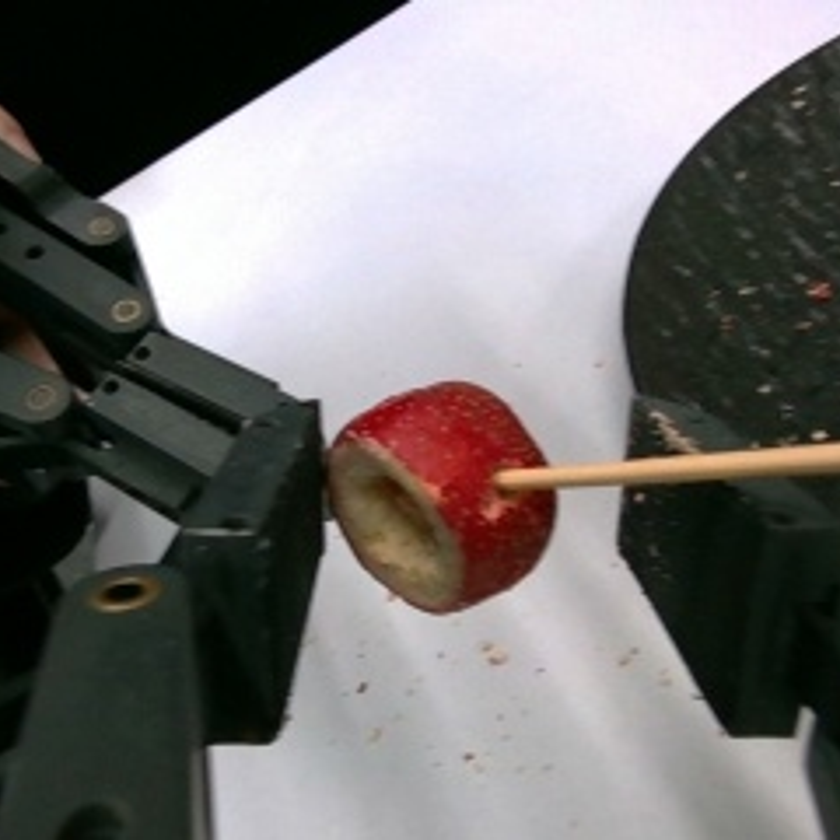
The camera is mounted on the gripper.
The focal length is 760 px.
**Question:** Do you know how wide the fruit is? (in centimetres) Leave out the unit.
**Answer:** 2.6

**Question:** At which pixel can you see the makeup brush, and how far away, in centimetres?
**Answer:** No makeup brush in view.

